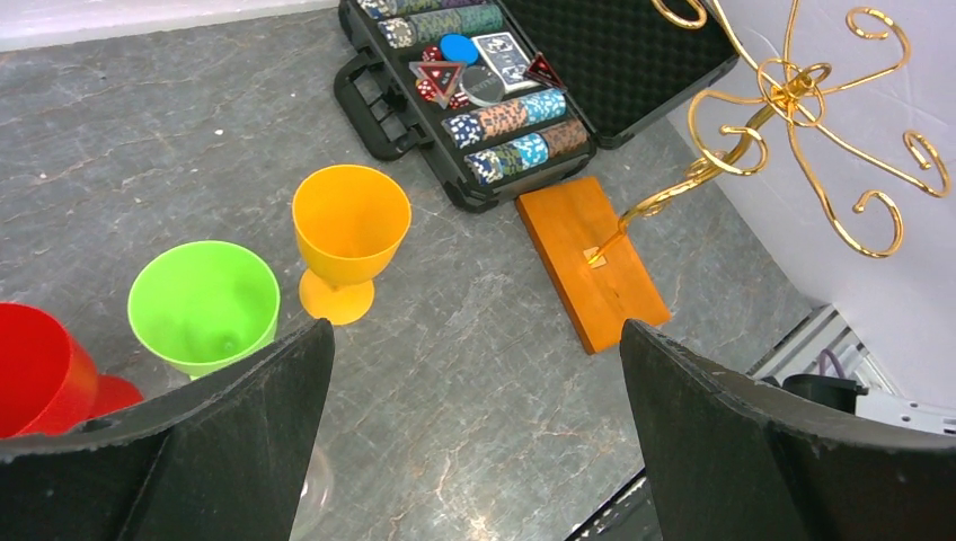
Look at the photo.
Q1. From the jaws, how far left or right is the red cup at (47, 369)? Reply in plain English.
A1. Roughly 0.293 meters left for the red cup at (47, 369).

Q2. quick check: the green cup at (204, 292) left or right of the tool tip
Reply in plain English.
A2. The green cup at (204, 292)? left.

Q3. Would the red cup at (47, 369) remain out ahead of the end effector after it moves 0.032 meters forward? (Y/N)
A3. Y

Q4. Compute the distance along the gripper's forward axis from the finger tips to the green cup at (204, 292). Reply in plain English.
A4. I'd say 0.137 meters.

